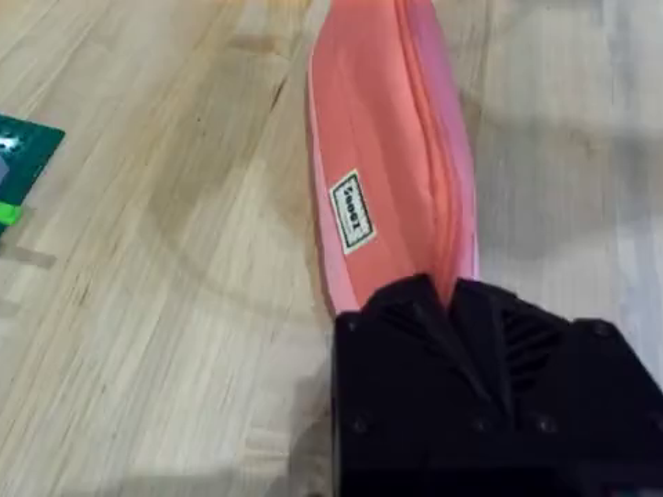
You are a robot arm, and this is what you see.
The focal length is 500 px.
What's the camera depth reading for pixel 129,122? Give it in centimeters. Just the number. 31.0
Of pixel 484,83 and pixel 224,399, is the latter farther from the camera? No
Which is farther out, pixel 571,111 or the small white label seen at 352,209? pixel 571,111
